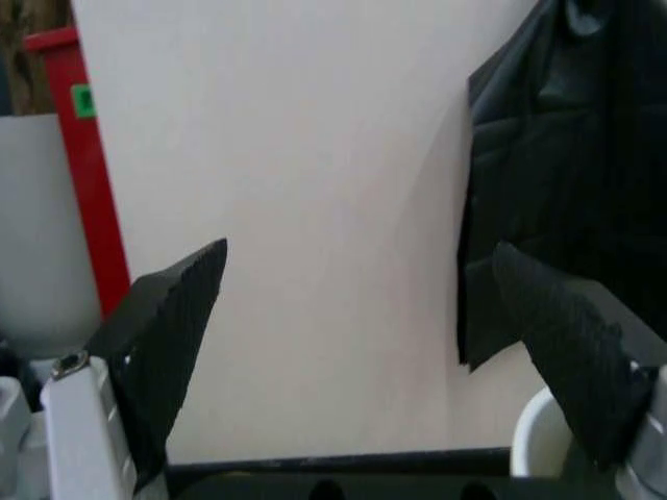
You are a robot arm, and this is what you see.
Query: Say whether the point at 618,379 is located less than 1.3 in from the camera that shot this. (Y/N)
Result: N
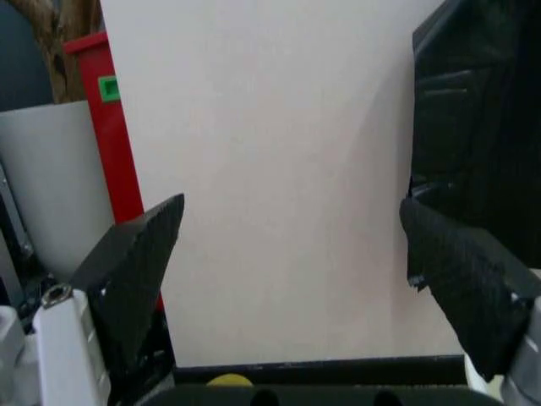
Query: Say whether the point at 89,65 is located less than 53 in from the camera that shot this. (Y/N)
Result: Y
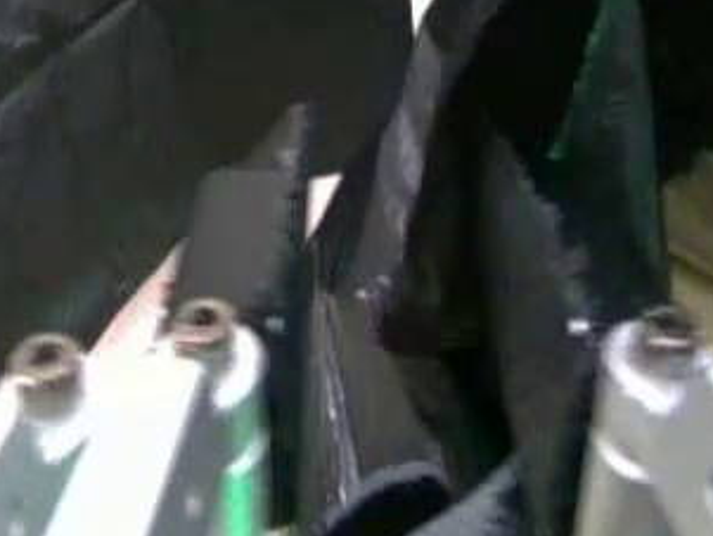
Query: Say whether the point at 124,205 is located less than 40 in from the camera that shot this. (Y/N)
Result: Y
